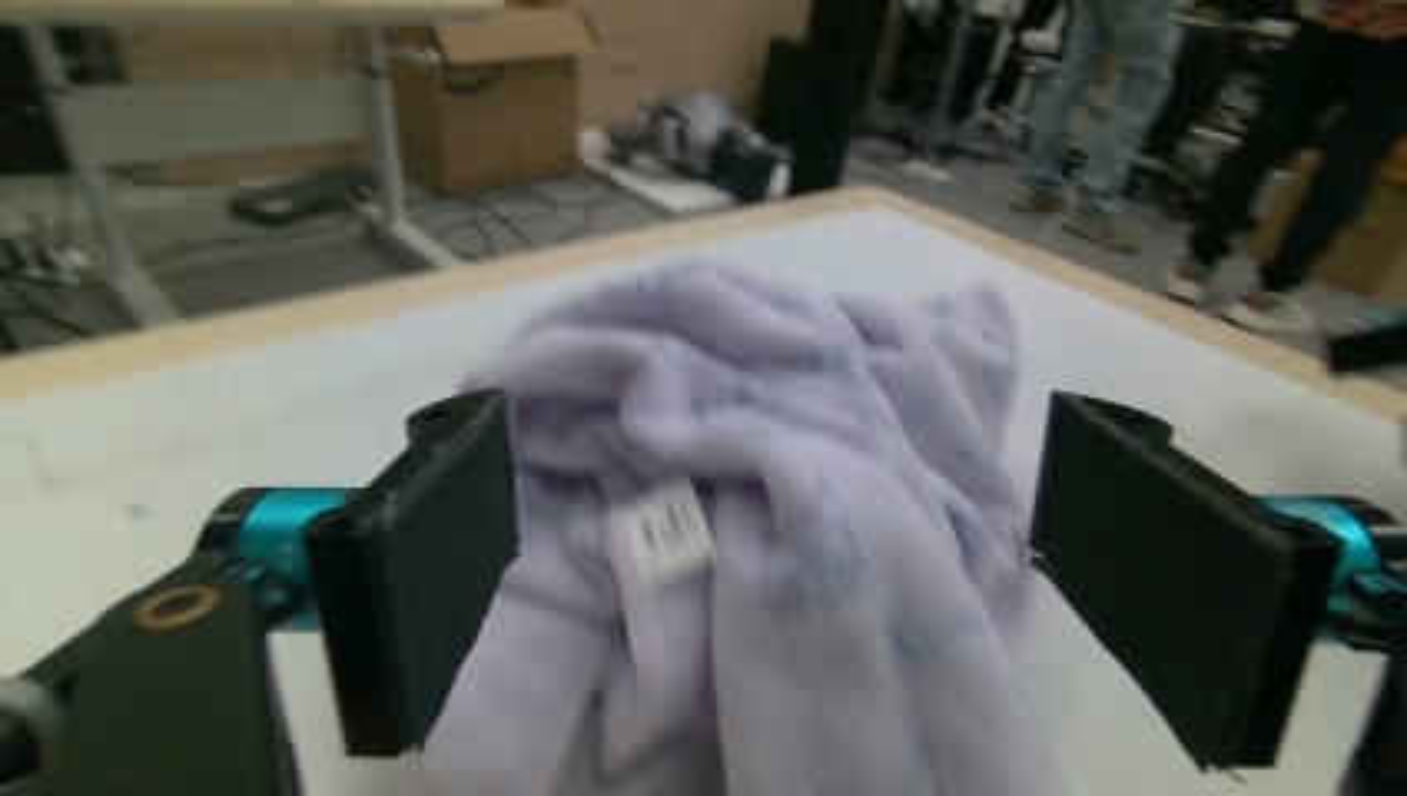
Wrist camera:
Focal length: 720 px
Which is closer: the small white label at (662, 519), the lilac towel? The lilac towel
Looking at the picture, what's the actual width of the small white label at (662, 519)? 17 mm
